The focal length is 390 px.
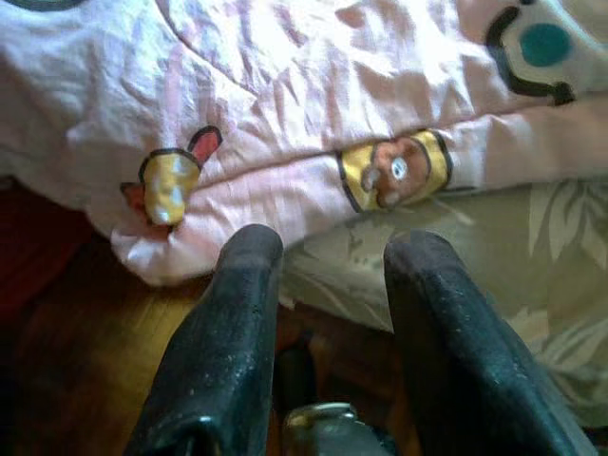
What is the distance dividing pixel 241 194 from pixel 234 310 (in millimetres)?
196

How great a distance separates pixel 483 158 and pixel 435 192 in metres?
0.037

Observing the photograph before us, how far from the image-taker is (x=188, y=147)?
0.830 ft

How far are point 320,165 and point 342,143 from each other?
0.020 metres

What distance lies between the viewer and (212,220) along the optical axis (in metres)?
0.258

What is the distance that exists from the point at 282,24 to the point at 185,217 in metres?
0.143

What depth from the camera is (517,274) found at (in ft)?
0.920

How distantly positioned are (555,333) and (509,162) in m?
0.137

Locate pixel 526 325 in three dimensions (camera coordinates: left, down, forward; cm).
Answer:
(-16.2, 7.8, 28.5)

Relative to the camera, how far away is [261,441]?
0.063m

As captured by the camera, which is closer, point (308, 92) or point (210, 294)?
point (210, 294)

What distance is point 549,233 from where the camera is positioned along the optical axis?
0.282 m

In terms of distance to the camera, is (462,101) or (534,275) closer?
(462,101)

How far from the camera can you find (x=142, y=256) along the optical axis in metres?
0.293

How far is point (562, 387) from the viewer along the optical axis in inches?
11.82

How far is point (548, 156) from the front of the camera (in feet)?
0.812

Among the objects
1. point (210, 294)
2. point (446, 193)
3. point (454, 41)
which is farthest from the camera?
point (446, 193)

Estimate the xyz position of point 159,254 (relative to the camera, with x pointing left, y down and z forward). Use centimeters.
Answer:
(10.9, 2.4, 28.1)

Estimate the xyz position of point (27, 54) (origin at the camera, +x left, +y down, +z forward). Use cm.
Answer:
(18.9, -11.1, 25.9)

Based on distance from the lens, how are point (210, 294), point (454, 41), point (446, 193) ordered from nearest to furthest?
1. point (210, 294)
2. point (454, 41)
3. point (446, 193)

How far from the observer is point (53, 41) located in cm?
26.1

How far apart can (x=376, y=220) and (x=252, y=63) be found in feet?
0.450

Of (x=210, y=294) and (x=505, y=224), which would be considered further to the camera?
(x=505, y=224)
